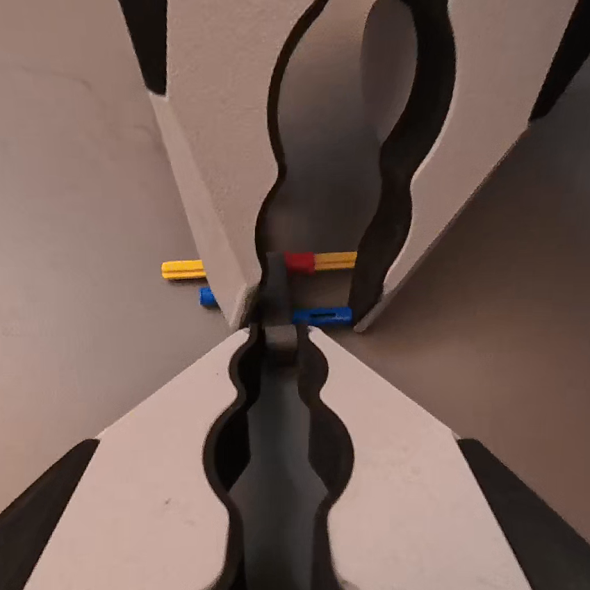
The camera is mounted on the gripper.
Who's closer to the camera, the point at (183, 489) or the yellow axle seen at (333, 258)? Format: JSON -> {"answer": "point at (183, 489)"}
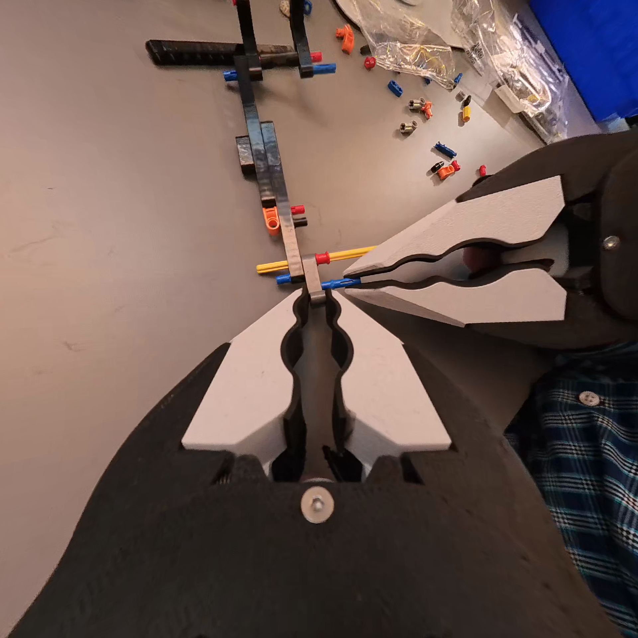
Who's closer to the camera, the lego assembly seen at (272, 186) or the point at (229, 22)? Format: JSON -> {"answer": "lego assembly seen at (272, 186)"}
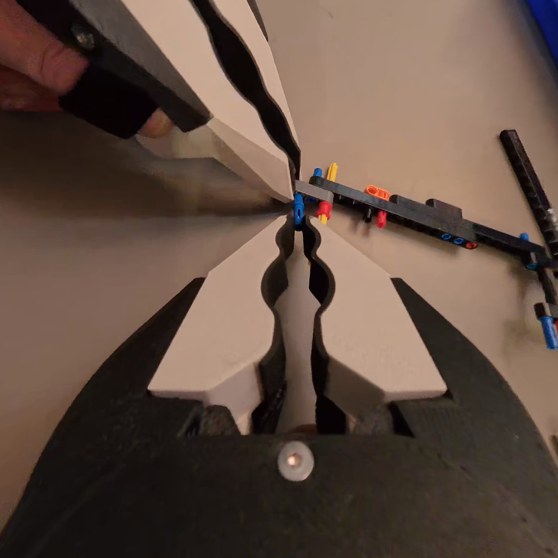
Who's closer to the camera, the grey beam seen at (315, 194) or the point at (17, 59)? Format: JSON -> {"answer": "point at (17, 59)"}
